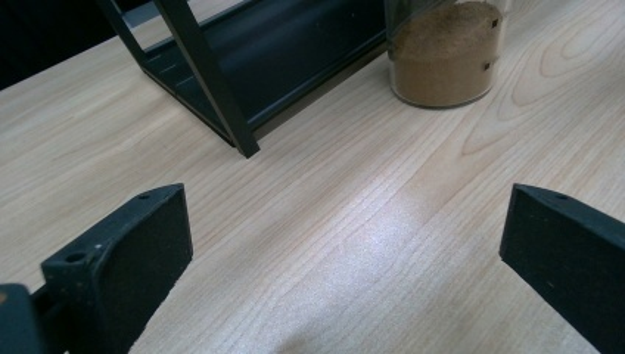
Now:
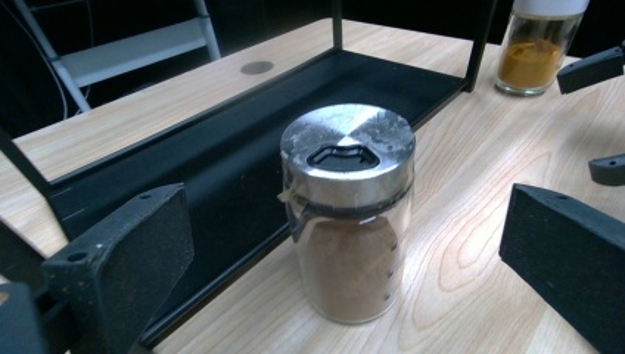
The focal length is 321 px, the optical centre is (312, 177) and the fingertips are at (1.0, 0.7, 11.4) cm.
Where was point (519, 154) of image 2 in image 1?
out of view
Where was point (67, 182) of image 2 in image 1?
[158, 50]
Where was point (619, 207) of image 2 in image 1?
out of view
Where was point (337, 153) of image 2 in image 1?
out of view
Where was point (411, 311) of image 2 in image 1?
[511, 94]
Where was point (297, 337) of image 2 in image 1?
[390, 122]
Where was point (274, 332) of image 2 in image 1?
[367, 122]
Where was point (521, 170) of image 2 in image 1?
out of view
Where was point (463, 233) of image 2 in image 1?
[568, 34]
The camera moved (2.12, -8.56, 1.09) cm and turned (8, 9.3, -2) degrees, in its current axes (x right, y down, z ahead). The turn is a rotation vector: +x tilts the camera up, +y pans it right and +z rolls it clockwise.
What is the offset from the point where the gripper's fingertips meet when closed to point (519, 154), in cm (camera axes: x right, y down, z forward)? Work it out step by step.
Same point in image 1: out of view, so can't triangulate
Depth ≈ 26.0 cm
Right of the camera = (x - centre x) * depth / focal length = (519 - 312) * 26.0 / 321 = 16.8 cm
Down from the camera = (y - centre y) * depth / focal length = (154 - 177) * 26.0 / 321 = -1.9 cm
Offset = (right, down, depth) - fingertips = (16.8, -1.9, 26.0) - (1.0, 0.7, 11.4) = (15.8, -2.6, 14.6) cm
Between the fingers? no
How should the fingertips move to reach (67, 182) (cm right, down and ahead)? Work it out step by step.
Same point in image 1: (158, 50)
Lens distortion: small
Without the rotation = (158, 50) rotated by (-8, -9.3, 2) degrees = (102, 84)
Disparity in y = 84 - 182 = -98 px
Pixels from centre = 84 - 177 = -93 px
Depth = (focal length * move down - pixels from centre * move ahead) / disparity = (321 * (-8.56) - (-93) * 1.09) / (-98) = (-2747.76 - (-101.37)) / (-98) = -2646.39 / (-98) = 27.0 cm
Right of the camera ≈ -20.9 cm
Down from the camera ≈ 0.4 cm
Offset = (right, down, depth) - fingertips = (-20.9, 0.4, 27.0) - (1.0, 0.7, 11.4) = (-21.9, -0.3, 15.6) cm
Between the fingers? no
